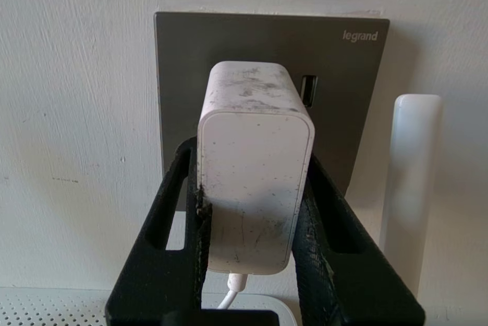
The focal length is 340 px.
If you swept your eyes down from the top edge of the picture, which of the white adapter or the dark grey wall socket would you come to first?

the dark grey wall socket

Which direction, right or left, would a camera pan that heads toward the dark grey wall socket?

right

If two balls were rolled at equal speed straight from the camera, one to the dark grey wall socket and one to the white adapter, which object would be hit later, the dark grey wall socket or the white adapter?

the dark grey wall socket

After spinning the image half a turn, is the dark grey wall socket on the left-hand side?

yes

